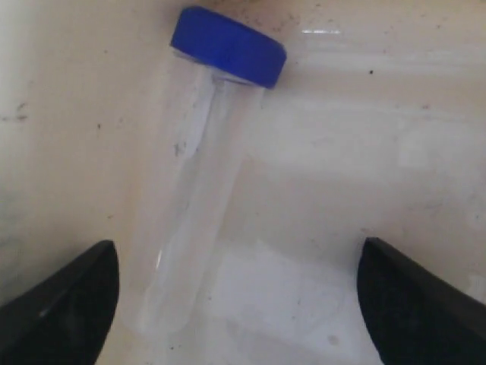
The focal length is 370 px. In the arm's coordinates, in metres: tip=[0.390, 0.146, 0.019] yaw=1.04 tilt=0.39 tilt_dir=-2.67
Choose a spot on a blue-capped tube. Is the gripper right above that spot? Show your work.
Blue-capped tube: at (199, 205)
Going straight down, the gripper lands at: (254, 248)
Error right in the picture ~ -0.021 m
Error up in the picture ~ 0.014 m
Picture right, in the arm's axes = (cos(yaw), sin(yaw)) = (cos(1.04), sin(1.04)) = (0.506, 0.862)
Picture up, in the arm's axes = (-sin(yaw), cos(yaw)) = (-0.862, 0.506)
Move = error right * picture right + error up * picture up = -0.021 * (0.506, 0.862) + 0.014 * (-0.862, 0.506) = (-0.023, -0.011) m
New position = tip + move = (0.390, 0.146) + (-0.023, -0.011) = (0.367, 0.135) m
Distance to move = sqrt((-0.023)**2 + (-0.011)**2) = 0.025 m
Lined up (within 0.02 m)? 0.025 >= 0.02, so no
